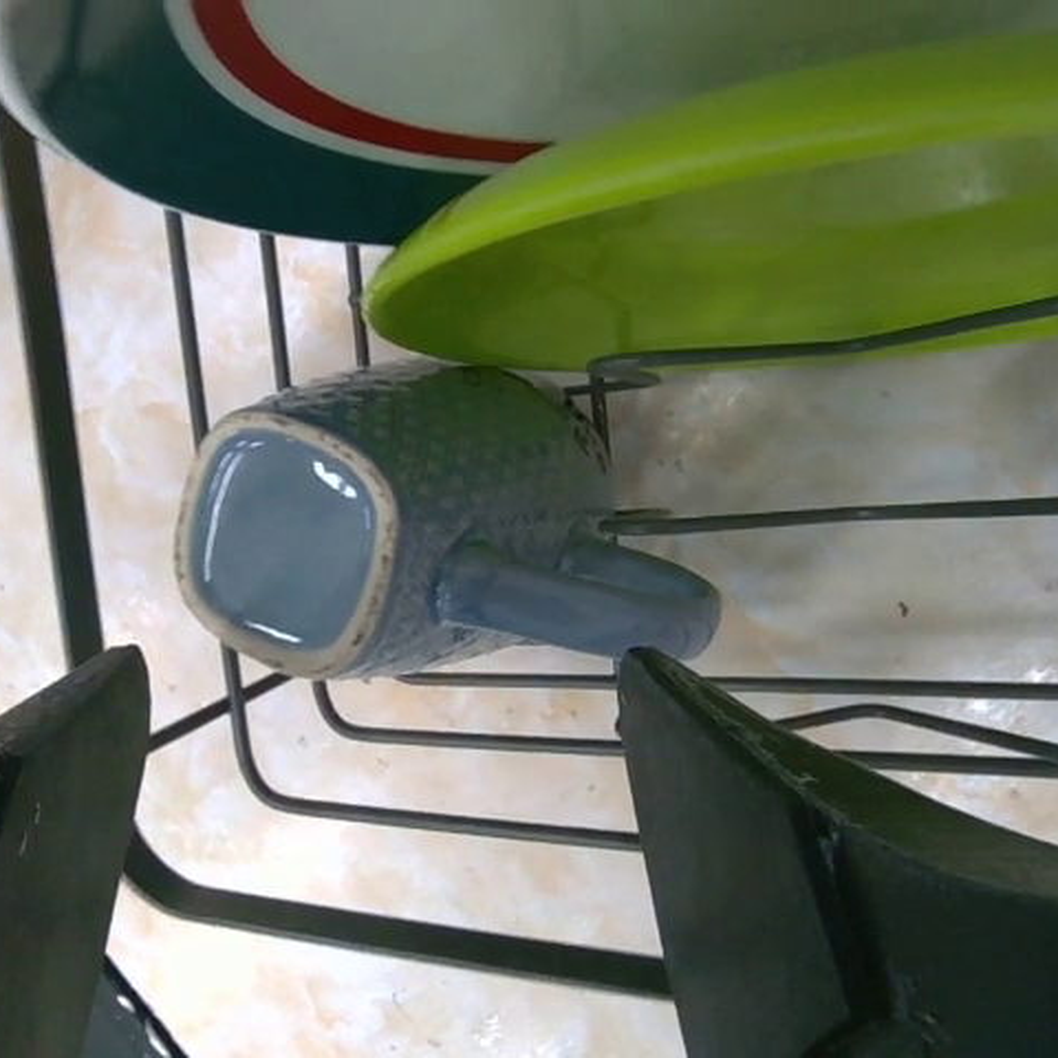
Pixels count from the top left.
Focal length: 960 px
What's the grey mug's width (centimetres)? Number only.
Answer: 5.6
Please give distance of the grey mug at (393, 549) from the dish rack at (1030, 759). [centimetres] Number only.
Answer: 16.5
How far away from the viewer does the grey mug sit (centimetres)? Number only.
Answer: 15.1
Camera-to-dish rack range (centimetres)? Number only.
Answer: 21.5
